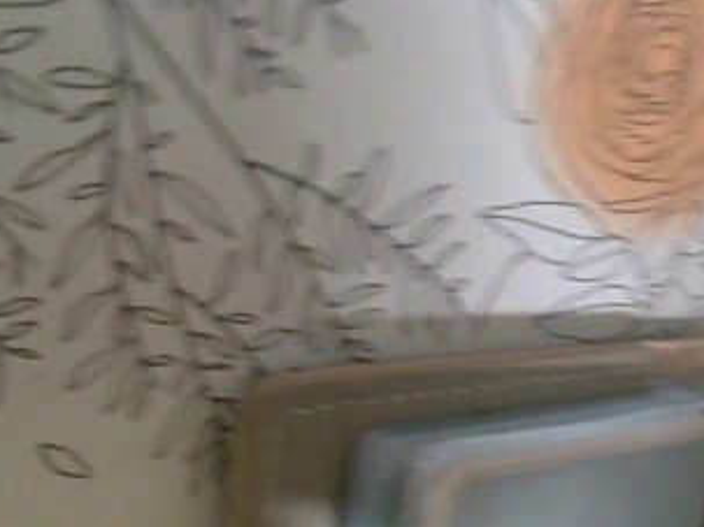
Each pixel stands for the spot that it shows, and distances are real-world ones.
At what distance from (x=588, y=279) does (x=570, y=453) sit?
23 mm

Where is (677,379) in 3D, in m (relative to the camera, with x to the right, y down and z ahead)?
(0.047, 0.017, 0.126)

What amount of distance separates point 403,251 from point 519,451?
0.090 feet

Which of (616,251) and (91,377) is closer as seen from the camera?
(91,377)

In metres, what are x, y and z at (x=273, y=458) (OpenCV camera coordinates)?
(-0.009, 0.022, 0.099)

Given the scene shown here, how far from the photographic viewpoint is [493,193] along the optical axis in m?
0.106

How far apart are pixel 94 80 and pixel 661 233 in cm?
7.6

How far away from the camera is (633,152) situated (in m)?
0.114

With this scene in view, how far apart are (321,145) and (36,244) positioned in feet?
0.096

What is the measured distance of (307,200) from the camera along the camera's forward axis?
95 mm

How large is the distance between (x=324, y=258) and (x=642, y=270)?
4.8 cm

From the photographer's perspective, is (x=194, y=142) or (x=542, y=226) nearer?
(x=194, y=142)

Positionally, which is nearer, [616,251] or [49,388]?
[49,388]

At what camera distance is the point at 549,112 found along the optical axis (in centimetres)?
10.7

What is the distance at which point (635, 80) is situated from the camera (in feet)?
0.365

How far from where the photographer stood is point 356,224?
0.099 metres

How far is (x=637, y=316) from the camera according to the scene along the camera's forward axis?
0.123 m

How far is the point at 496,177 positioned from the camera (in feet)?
0.346

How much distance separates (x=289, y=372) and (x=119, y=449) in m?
0.019

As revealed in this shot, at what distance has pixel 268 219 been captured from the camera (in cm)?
9.4

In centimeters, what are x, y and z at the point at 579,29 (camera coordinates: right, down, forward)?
(2.7, -2.7, 10.6)
